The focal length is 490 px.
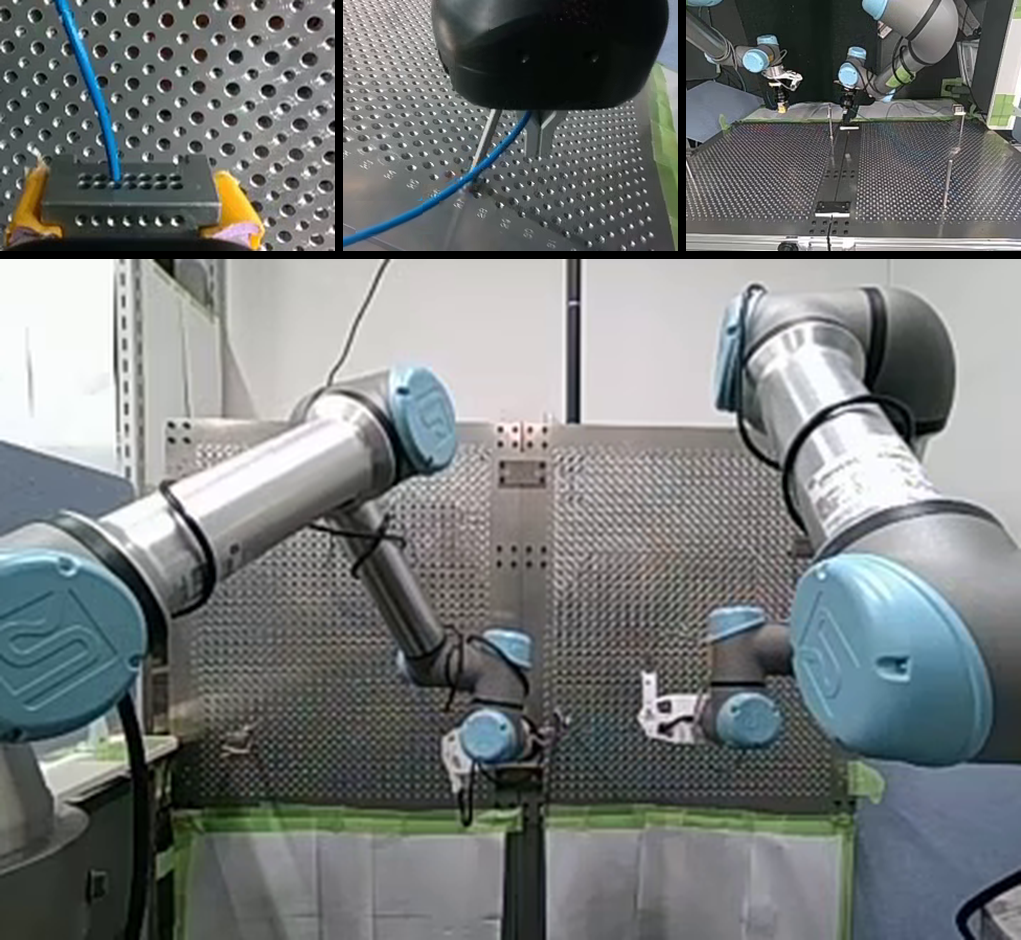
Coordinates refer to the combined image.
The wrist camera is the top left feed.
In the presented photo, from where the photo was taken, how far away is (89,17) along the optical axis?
288 mm

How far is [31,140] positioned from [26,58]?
5.9 cm

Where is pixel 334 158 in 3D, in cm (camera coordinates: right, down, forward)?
(10.1, 2.0, 31.1)

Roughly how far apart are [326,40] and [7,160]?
0.22 meters

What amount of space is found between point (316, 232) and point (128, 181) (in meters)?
0.25

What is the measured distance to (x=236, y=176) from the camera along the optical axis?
0.32m

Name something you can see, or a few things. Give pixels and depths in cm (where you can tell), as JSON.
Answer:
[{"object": "blue cable", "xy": [72, 36]}, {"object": "dark grey connector", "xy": [131, 189], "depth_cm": 11.2}]

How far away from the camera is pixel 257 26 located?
281 mm

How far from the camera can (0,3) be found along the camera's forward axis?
29.1cm

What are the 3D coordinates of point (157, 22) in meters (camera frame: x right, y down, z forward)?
(-0.006, -0.060, 0.285)

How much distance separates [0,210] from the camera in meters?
0.35

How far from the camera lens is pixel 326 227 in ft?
1.08

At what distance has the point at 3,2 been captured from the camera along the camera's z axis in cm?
29.0

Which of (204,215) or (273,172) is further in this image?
(273,172)

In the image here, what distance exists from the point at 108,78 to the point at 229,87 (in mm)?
74

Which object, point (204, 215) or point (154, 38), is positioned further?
point (154, 38)

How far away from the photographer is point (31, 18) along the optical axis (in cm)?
29.4
